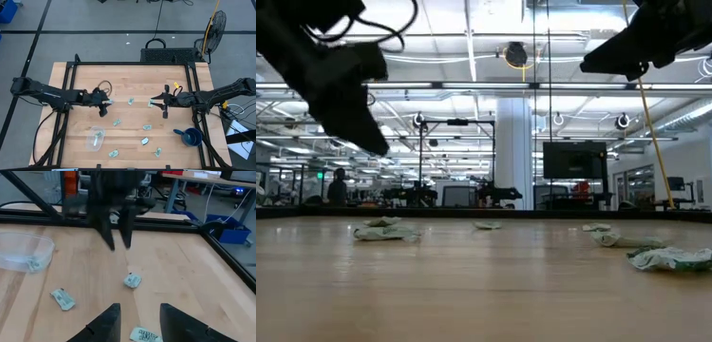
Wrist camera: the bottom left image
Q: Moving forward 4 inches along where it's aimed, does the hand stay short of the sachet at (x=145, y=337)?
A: yep
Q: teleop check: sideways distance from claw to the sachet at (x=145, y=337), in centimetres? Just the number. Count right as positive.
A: 3.0
